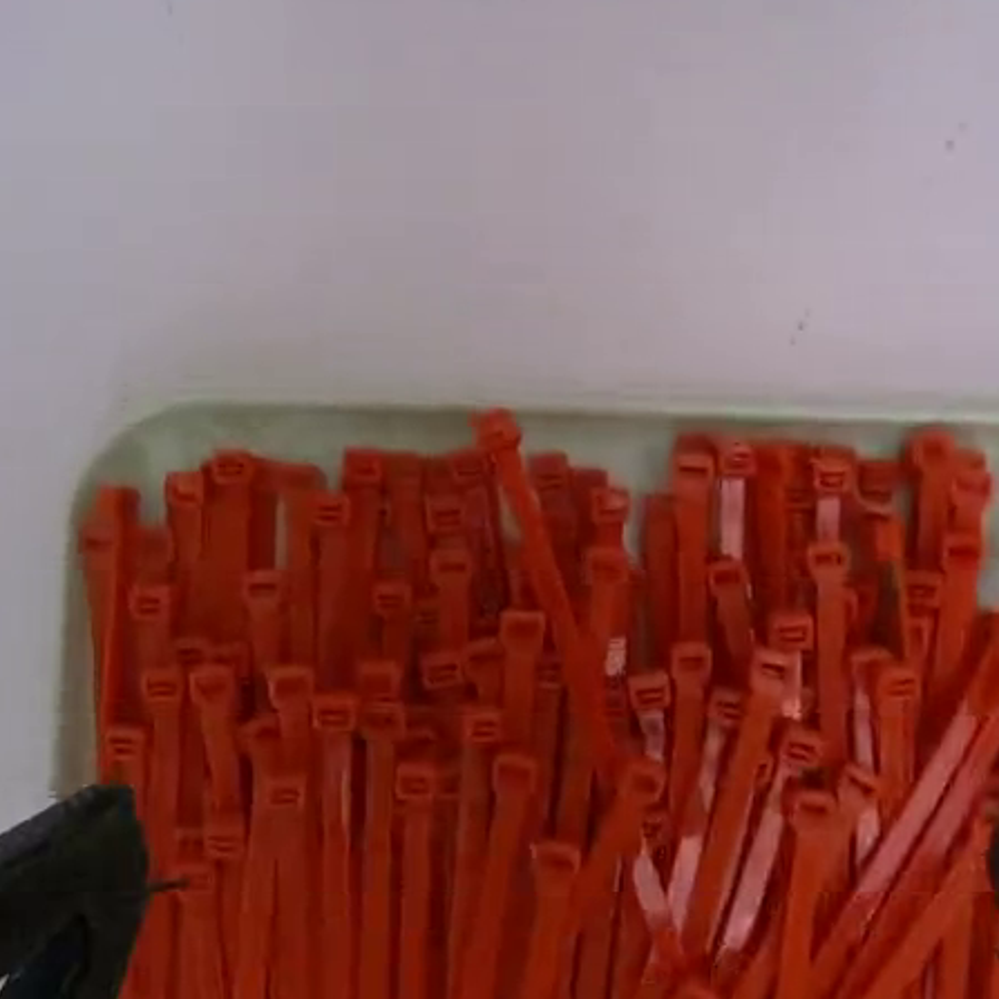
The gripper's remaining advance to be level with the pale tray seen at column 571, row 419 is 0.126 meters.
